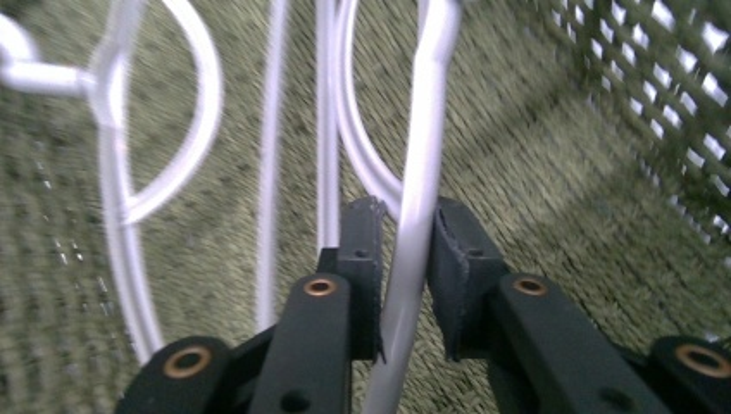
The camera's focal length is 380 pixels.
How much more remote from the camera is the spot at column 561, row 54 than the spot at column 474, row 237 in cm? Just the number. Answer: 9.6
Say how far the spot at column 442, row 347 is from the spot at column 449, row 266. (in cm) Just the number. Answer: 10.2
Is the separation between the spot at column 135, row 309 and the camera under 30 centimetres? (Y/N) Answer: Y.
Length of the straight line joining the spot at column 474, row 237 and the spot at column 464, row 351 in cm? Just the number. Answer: 2.4
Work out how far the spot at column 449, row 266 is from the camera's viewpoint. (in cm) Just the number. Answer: 8.2
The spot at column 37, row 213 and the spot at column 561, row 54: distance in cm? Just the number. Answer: 26.1
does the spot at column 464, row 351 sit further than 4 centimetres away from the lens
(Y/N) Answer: Y.
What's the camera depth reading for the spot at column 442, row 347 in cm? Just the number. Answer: 17.0
